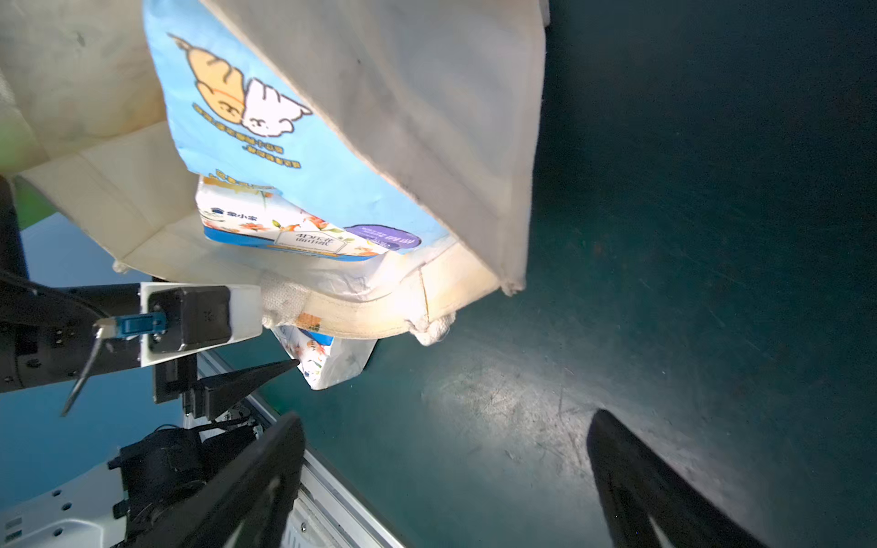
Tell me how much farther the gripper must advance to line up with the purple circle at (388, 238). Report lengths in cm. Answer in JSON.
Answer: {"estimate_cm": 9.7}
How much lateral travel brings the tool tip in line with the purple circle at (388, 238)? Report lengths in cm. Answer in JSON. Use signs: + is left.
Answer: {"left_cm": 2.9}
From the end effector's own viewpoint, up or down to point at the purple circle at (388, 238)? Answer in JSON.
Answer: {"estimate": "up"}
